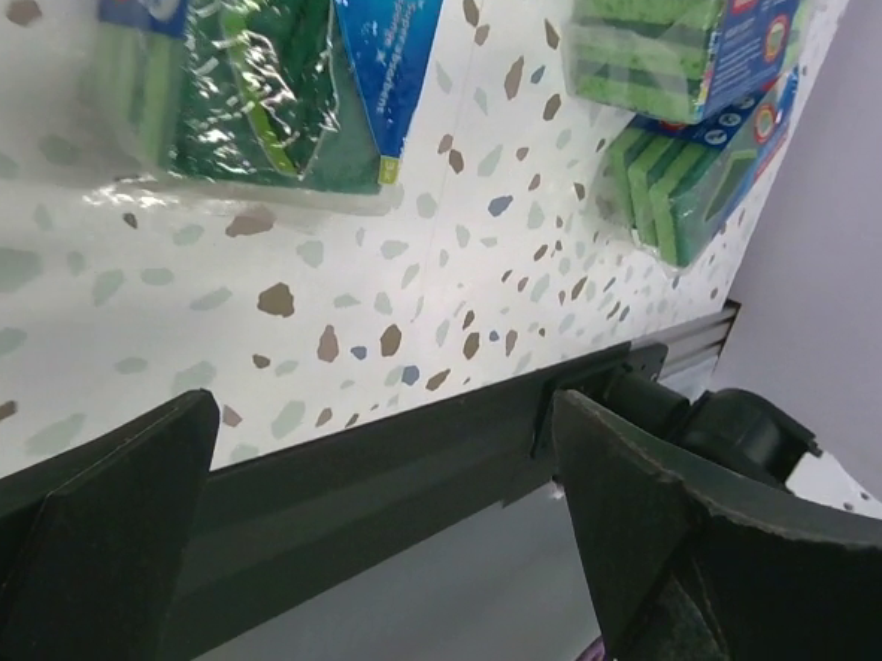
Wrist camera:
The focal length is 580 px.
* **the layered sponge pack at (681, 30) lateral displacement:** 131 millimeters to the right
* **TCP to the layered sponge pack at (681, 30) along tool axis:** 188 millimeters
